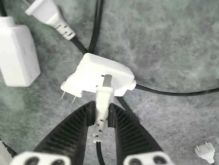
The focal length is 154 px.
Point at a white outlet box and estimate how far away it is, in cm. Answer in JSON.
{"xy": [17, 51], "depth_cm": 12.3}
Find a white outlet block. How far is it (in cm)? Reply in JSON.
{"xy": [99, 77], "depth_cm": 13.6}
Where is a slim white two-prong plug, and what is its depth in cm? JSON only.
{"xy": [102, 103], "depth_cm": 12.9}
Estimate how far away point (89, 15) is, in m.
0.133
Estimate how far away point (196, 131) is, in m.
0.206
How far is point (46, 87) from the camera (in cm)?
17.1
